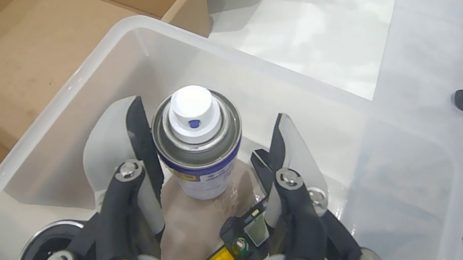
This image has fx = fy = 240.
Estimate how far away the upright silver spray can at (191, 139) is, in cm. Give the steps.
True size ≈ 4.2 cm
Opposite edges: (152, 128), (237, 154)
Size in pixels = √((237 - 152)² + (154 - 128)²) = 89 px
Distance = focal length · true size / size in pixels = 240 · 4.2 / 89 = 11.3 cm
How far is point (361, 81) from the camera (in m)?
0.229
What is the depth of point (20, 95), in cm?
25.1
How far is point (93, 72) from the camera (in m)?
0.137
